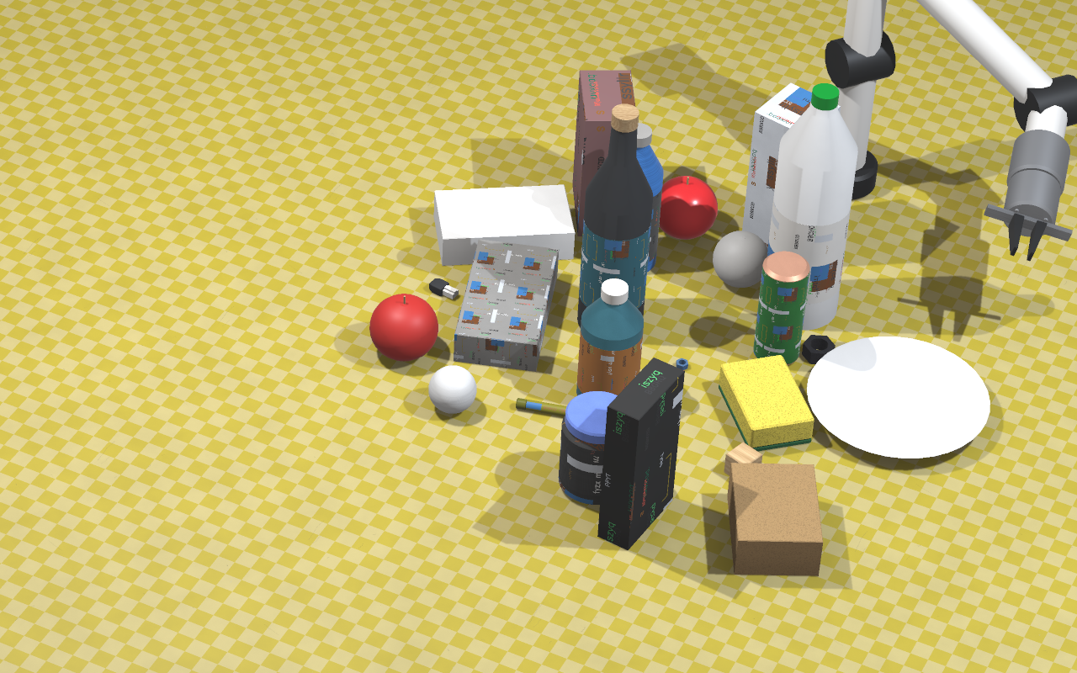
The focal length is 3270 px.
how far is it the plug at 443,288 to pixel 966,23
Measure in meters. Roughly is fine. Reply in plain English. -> A straight line from the plug at 443,288 to pixel 966,23 would be 0.7m long.
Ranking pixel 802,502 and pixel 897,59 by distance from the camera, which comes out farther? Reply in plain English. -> Checking pixel 802,502 against pixel 897,59, the farther from the camera turns out to be pixel 897,59.
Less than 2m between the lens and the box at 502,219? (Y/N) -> N
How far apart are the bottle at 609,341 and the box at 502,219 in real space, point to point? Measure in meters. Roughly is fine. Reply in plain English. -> The estimated distance from the box at 502,219 to the bottle at 609,341 is 0.3m.
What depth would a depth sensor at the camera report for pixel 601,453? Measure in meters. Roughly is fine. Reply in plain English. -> Pixel 601,453 lies at roughly 3.5m from the camera.
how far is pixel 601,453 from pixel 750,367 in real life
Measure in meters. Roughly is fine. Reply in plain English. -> Straight-line distance, pixel 750,367 to pixel 601,453: 0.3m.
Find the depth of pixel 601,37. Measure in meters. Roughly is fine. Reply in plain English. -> The depth of pixel 601,37 is 4.2m.
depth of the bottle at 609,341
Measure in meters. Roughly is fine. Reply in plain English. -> Relative to the camera, the bottle at 609,341 sits at a depth of 3.6m.
